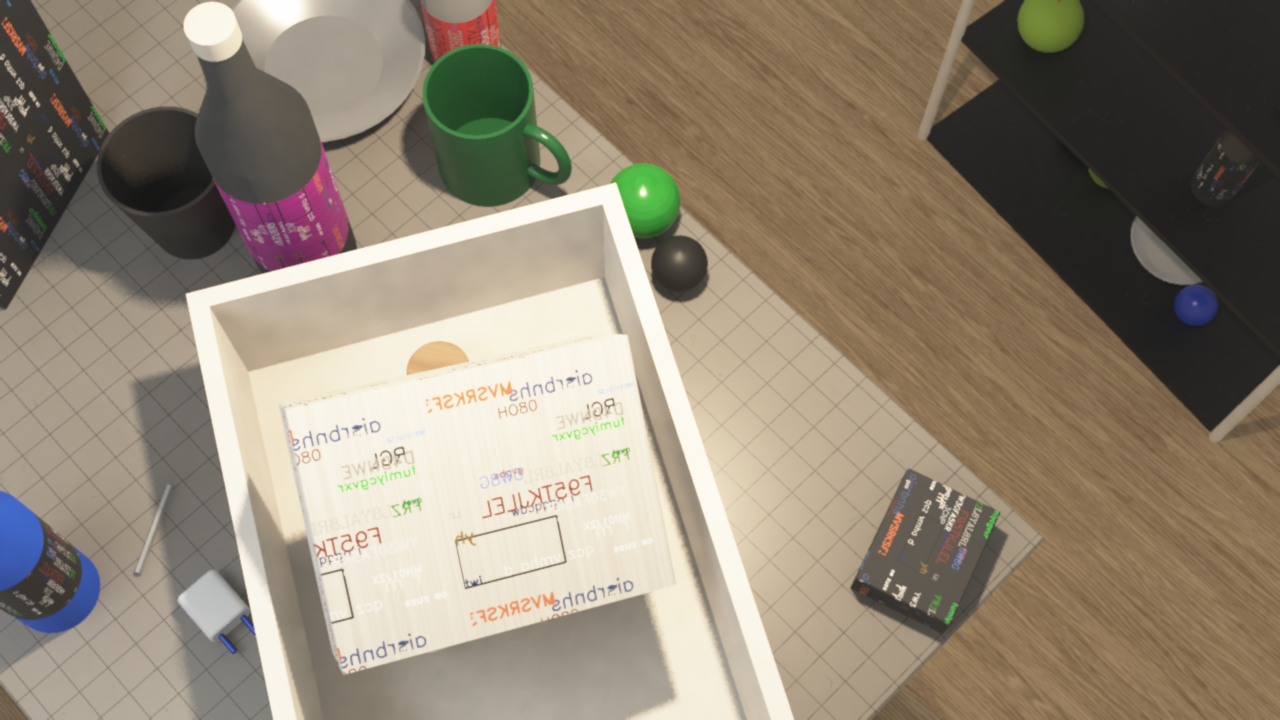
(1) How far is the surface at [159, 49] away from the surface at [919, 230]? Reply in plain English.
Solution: They're about 125.9 centimeters apart.
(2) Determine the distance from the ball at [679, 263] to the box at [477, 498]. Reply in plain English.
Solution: About 28.5 centimeters.
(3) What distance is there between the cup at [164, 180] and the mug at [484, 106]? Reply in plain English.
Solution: Around 25.0 centimeters, point to point.
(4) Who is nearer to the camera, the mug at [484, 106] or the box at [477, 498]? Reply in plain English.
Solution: The box is nearer.
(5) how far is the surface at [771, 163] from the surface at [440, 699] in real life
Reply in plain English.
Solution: Straight line: 136.5 centimeters.
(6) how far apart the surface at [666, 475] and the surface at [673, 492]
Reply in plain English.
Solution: About 1.4 centimeters apart.
